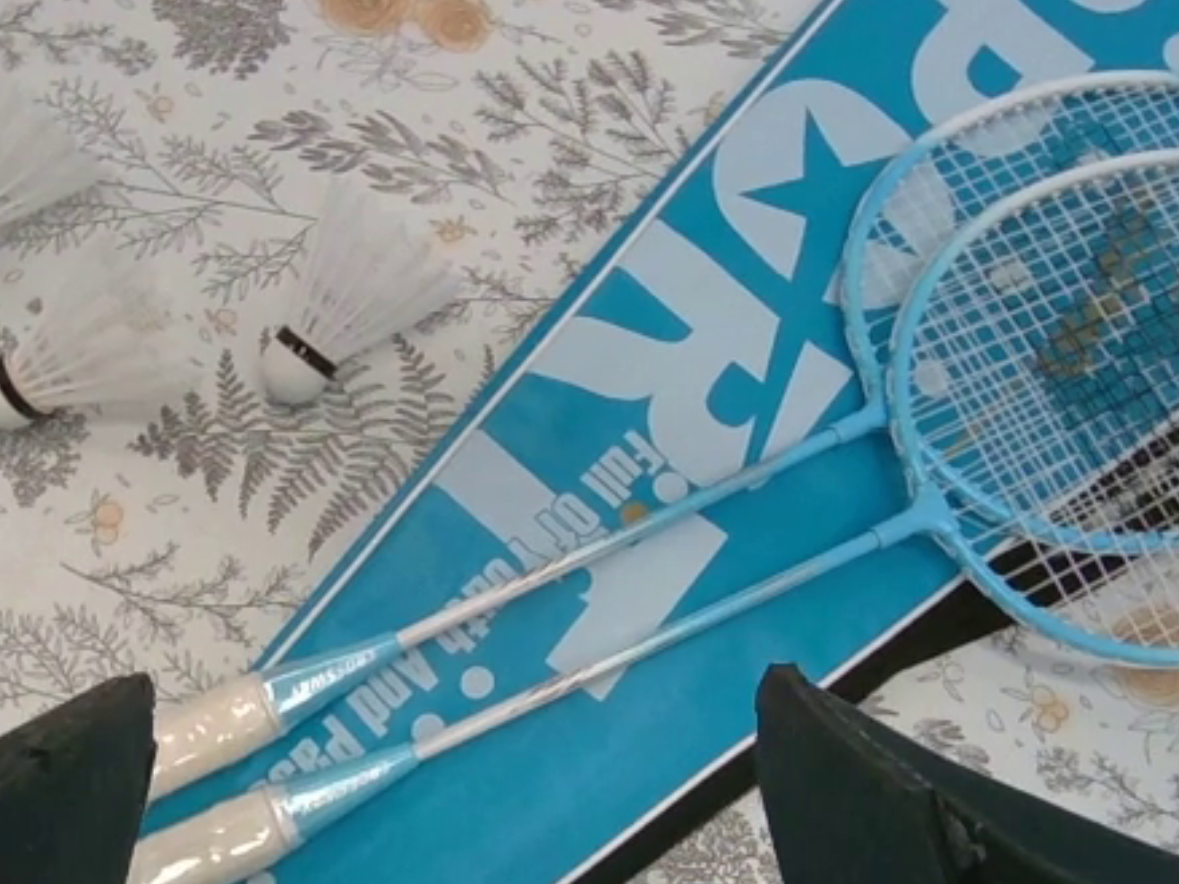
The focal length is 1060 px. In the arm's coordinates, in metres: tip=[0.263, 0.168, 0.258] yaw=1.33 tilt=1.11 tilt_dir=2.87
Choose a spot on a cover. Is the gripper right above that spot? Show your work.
Cover: at (678, 366)
Spot straight below the gripper: (426, 772)
Error right in the image ~ 0.097 m
Error up in the image ~ 0.157 m
Image right, in the arm's axes = (cos(yaw), sin(yaw)) = (cos(1.33), sin(1.33)) = (0.238, 0.971)
Image up, in the arm's axes = (-sin(yaw), cos(yaw)) = (-0.971, 0.238)
Move = error right * image right + error up * image up = 0.097 * (0.238, 0.971) + 0.157 * (-0.971, 0.238) = (-0.129, 0.132) m
New position = tip + move = (0.263, 0.168) + (-0.129, 0.132) = (0.134, 0.300) m
Length of the move = sqrt((-0.129)**2 + 0.132**2) = 0.185 m
Lined up (within 0.02 m)? 0.185 >= 0.02, so no
